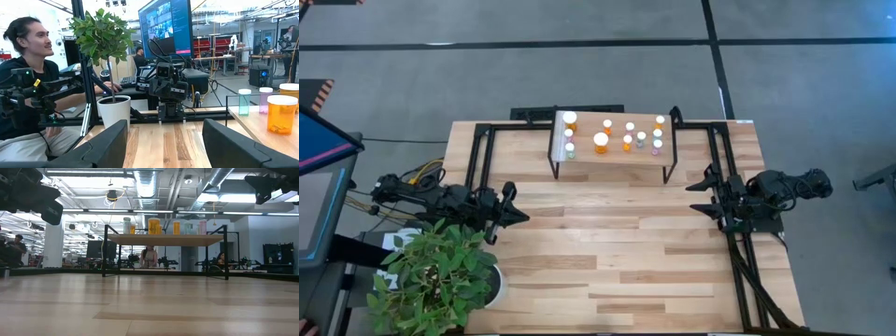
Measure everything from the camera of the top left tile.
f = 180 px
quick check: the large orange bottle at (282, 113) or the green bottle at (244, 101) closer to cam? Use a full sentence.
Between the green bottle at (244, 101) and the large orange bottle at (282, 113), the nearer to the camera turns out to be the large orange bottle.
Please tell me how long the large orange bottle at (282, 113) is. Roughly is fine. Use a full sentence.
The physical length of the large orange bottle at (282, 113) comes to roughly 73 millimetres.
